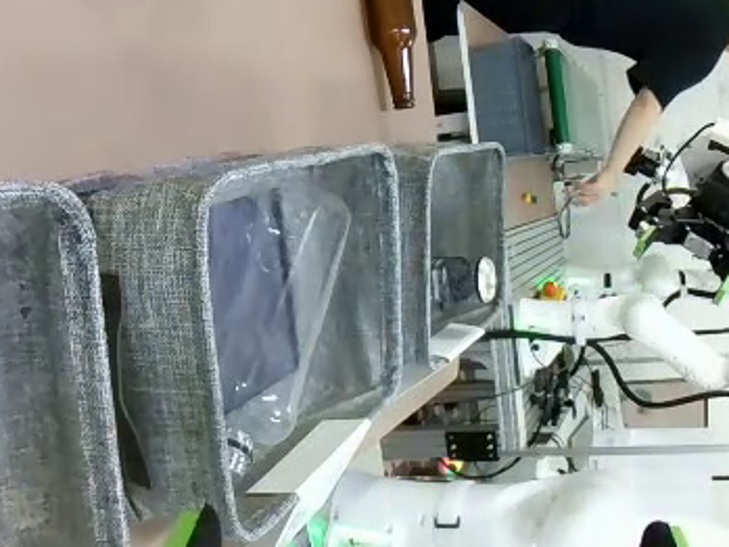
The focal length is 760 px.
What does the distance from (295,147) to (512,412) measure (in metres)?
1.488

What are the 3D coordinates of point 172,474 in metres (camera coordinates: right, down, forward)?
(-0.111, 0.114, 0.416)

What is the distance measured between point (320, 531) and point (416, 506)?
0.130m

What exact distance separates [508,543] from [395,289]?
1.376 feet

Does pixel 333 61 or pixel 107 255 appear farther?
pixel 333 61

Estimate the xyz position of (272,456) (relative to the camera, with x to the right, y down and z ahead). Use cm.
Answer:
(-7.1, 13.9, 56.6)

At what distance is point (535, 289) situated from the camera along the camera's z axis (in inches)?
92.00

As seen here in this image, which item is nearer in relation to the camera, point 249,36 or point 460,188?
point 249,36

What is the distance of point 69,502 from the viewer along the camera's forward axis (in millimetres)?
348

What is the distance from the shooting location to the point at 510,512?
2.927 feet

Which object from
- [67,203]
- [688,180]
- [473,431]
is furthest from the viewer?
[473,431]

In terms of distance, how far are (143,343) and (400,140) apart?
1.947ft

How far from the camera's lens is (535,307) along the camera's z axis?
2031 mm

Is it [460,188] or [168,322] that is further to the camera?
[460,188]

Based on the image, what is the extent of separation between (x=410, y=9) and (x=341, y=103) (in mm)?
181

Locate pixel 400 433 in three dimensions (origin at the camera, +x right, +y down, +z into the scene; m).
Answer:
(0.102, 0.457, 2.137)

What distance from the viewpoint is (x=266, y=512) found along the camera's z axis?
462mm

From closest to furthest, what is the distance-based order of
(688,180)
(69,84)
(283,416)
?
(69,84) < (283,416) < (688,180)

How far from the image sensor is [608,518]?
0.802 meters

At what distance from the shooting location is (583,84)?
2076 mm

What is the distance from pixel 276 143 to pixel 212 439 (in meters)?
0.337

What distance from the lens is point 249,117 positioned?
62.9cm

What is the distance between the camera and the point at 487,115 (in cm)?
185.2
